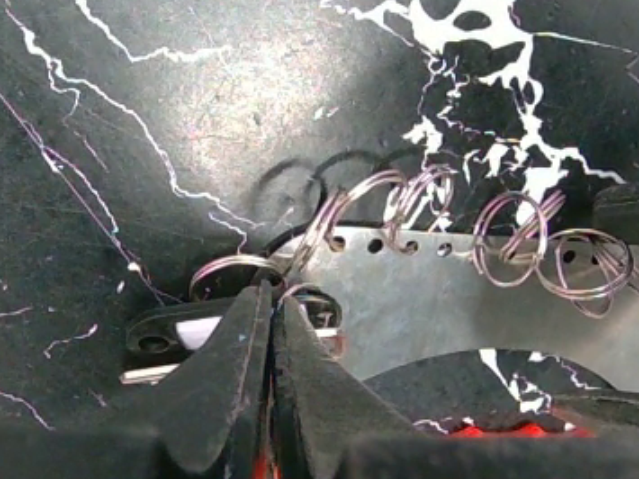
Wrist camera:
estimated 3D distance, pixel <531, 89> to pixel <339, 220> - 5.9 cm.
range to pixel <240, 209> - 16.2 cm.
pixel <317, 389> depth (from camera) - 8.9 cm.
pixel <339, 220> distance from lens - 17.1 cm.
